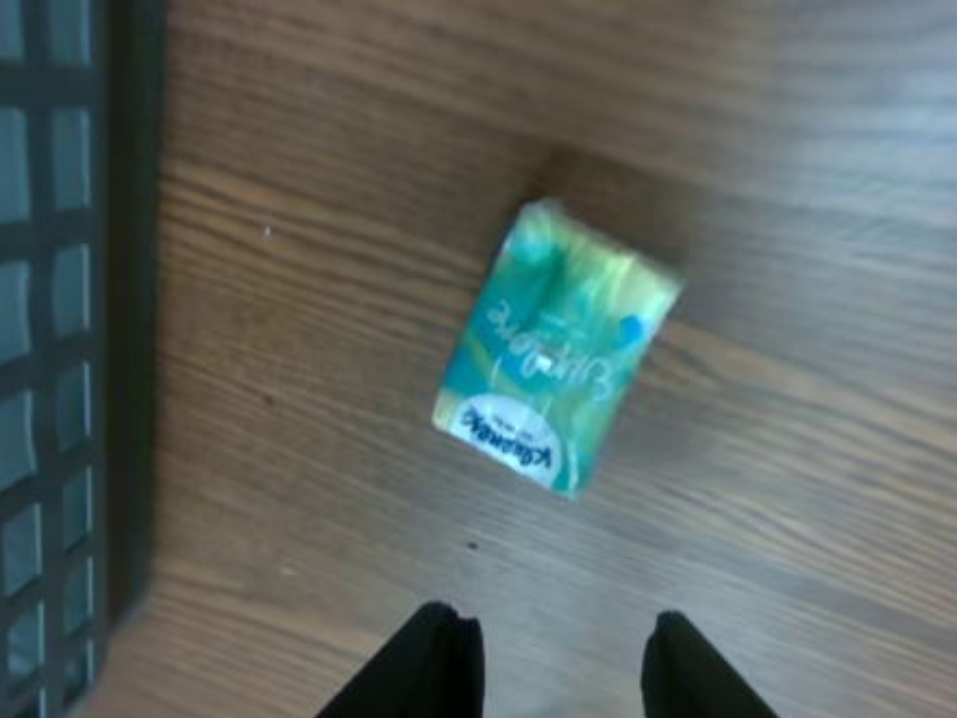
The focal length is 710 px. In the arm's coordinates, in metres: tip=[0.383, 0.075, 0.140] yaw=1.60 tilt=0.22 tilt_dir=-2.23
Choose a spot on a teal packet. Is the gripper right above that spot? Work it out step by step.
Teal packet: pixel (577, 296)
Spot straight below the gripper: (616, 395)
Error right in the image ≈ -0.011 m
Error up in the image ≈ 0.026 m
Image right, in the arm's axes = (cos(yaw), sin(yaw)) = (cos(1.60), sin(1.60)) = (-0.029, 1.000)
Image up, in the arm's axes = (-sin(yaw), cos(yaw)) = (-1.000, -0.029)
Move = error right × image right + error up × image up = -0.011 × (-0.029, 1.000) + 0.026 × (-1.000, -0.029) = (-0.026, -0.012) m
Goal = tip + move = (0.383, 0.075) + (-0.026, -0.012) = (0.357, 0.063) m
Distance to move = √((-0.026)² + (-0.012)²) = 0.029 m
Lined up (within 0.02 m)? 0.029 ≥ 0.02, so no
